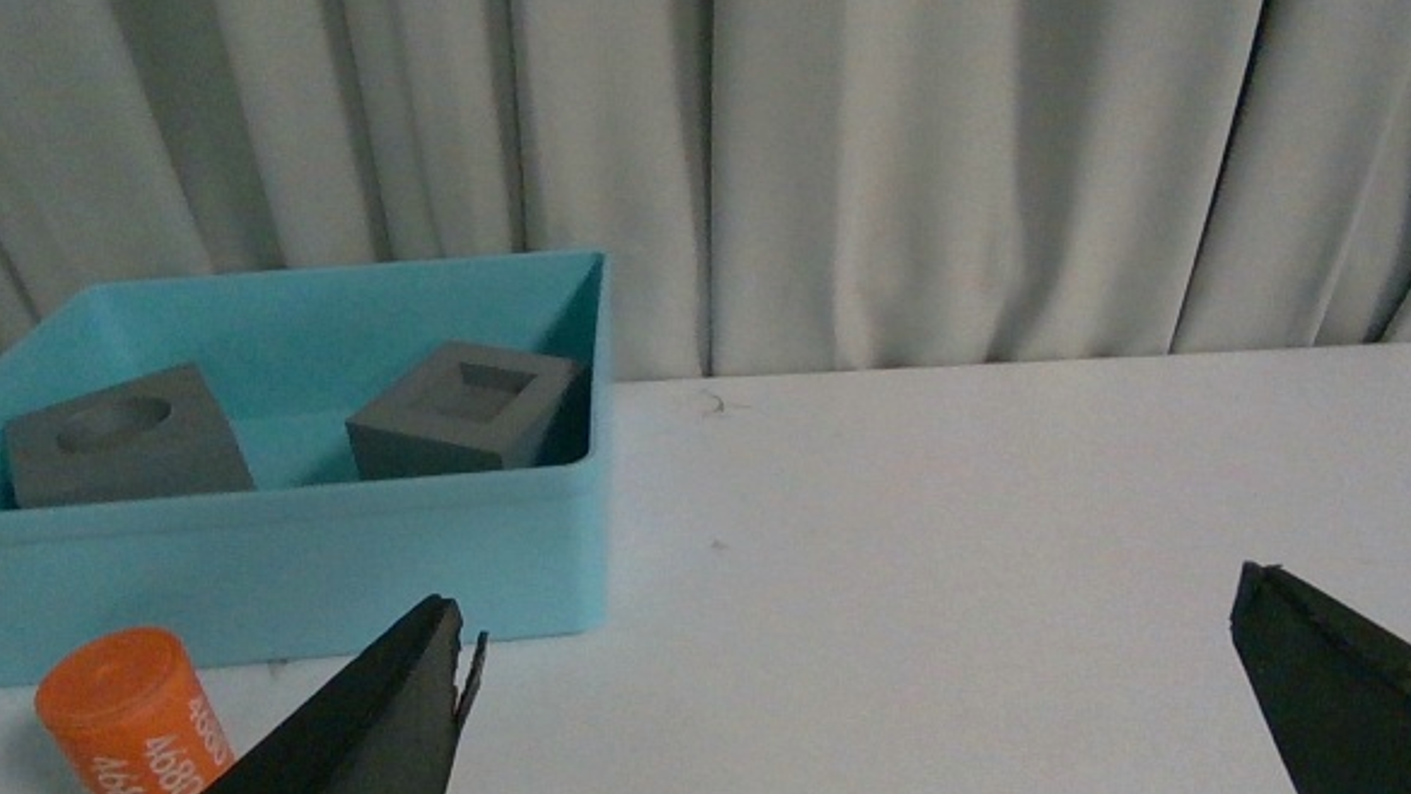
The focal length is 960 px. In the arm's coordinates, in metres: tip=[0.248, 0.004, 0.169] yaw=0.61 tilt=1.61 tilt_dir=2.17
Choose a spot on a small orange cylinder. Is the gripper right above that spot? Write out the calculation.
Small orange cylinder: at (121, 703)
Where the gripper would land: below the image
Offset right in the image ≈ -0.221 m
Offset up in the image ≈ 0.159 m
Image right, in the arm's axes = (cos(yaw), sin(yaw)) = (cos(0.61), sin(0.61)) = (0.820, 0.573)
Image up, in the arm's axes = (-sin(yaw), cos(yaw)) = (-0.573, 0.820)
Move = offset right × image right + offset up × image up = -0.221 × (0.820, 0.573) + 0.159 × (-0.573, 0.820) = (-0.272, 0.004) m
New position = tip + move = (0.248, 0.004) + (-0.272, 0.004) = (-0.024, 0.008) m
Distance to move = √((-0.272)² + 0.004²) = 0.272 m
Lined up (within 0.02 m)? 0.272 ≥ 0.02, so no
